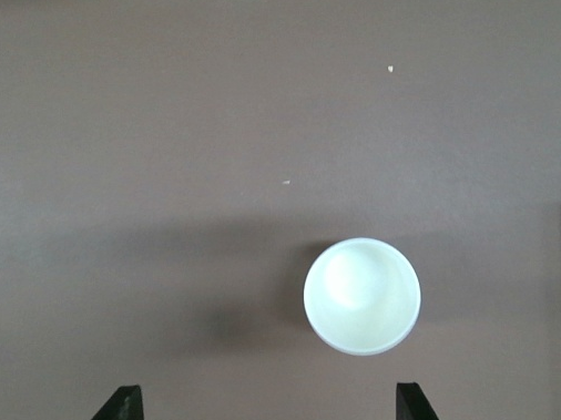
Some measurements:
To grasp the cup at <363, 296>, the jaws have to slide right.
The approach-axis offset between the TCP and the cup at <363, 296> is 0.181m.
